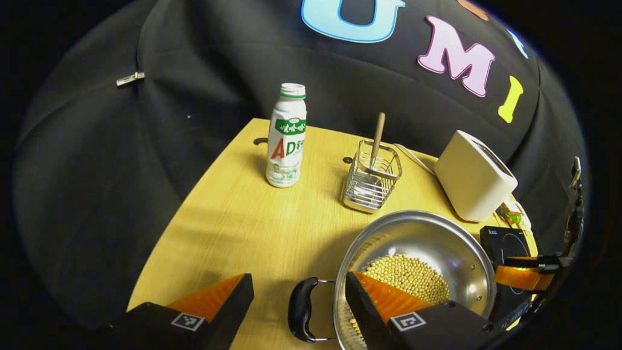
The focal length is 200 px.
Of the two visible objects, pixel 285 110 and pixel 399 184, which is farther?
pixel 399 184

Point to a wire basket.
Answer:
(372, 179)

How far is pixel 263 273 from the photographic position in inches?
8.49

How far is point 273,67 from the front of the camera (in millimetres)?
513

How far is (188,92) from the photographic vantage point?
19.34 inches

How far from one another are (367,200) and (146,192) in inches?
24.33

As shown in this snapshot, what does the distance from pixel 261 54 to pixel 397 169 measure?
20.93 inches

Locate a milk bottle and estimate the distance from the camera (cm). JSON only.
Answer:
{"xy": [286, 140], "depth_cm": 28.5}

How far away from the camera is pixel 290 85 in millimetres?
263

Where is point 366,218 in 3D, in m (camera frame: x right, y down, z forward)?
(0.098, 0.085, 0.324)

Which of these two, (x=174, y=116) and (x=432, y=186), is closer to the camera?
(x=432, y=186)

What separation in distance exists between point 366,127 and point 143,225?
2.789 feet

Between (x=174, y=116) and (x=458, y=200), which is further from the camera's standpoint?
(x=174, y=116)

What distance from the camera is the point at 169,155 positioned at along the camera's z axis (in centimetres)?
52.6

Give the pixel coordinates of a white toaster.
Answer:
[471,176]

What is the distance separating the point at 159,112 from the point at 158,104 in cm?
3.4

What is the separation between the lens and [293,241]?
0.265 m

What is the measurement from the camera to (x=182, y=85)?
47.1cm

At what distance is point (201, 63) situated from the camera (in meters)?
0.450

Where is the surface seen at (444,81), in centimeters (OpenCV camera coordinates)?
(48.1, -39.5, 49.7)

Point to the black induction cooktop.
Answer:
(508, 245)

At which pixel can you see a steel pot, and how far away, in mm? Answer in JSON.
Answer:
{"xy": [444, 239], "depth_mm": 252}
